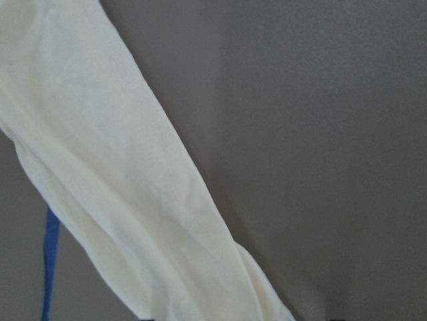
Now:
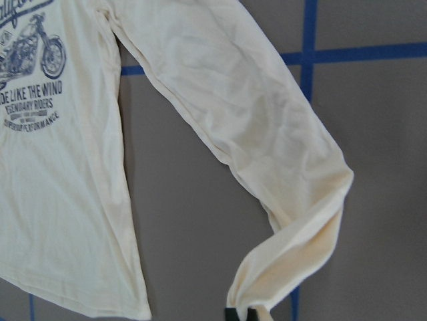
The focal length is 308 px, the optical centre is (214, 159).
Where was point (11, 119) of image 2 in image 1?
out of view
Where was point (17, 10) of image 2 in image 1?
out of view
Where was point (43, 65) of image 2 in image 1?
out of view
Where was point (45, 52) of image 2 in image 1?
out of view
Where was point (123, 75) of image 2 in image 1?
out of view
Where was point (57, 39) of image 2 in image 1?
out of view
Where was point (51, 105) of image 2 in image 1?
out of view
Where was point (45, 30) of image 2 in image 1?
out of view
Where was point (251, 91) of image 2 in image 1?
out of view
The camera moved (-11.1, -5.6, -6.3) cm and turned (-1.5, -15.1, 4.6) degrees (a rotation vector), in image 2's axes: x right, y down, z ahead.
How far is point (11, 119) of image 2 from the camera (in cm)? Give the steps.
Same point in image 1: out of view, so can't triangulate
Depth: about 45.1 cm
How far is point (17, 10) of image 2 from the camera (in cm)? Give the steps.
Same point in image 1: out of view, so can't triangulate
Depth: about 41.9 cm
